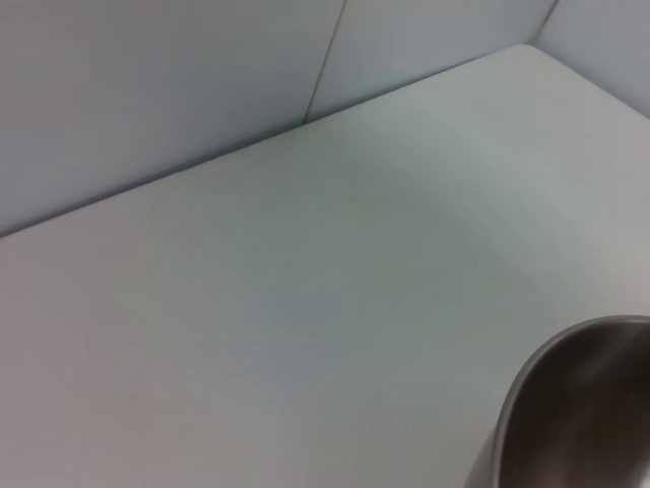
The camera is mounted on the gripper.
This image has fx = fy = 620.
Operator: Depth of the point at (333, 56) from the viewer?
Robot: 45.4 cm
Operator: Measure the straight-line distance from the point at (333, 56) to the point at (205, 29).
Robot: 13.5 cm
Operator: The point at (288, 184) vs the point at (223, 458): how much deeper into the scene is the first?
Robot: 14.1 cm
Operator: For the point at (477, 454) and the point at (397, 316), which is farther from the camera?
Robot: the point at (397, 316)
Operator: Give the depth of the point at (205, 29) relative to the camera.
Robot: 34.2 cm
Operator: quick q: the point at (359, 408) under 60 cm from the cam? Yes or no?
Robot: yes
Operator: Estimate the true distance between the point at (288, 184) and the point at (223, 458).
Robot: 19.8 cm
